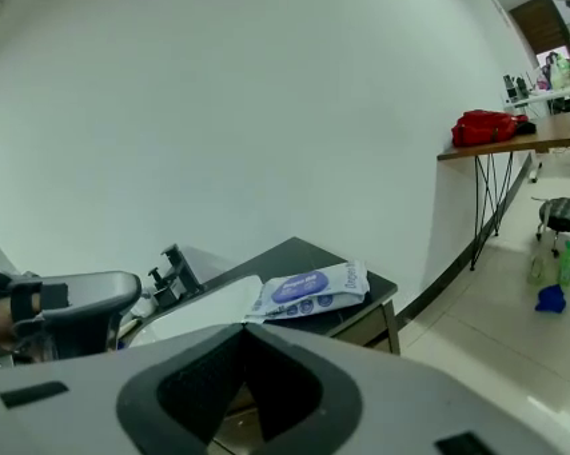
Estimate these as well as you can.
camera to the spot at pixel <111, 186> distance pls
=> ~0.521 m.
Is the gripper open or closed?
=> It is hard to tell, because the gripper's jaws aren't clearly visible.
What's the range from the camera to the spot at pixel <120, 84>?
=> ~0.481 m.
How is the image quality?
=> Slightly soft, with evenly bright lighting.
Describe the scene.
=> A tilted view shows a plain pale wall and a small dark-topped cabinet holding a white and purple soft pack, a white flat item and a black stand-like object. To the right, a red bag rests on a wooden table with thin black legs above a pale tiled floor. Grey and black equipment fills the bottom and left of the view.
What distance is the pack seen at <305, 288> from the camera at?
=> ~0.346 m.
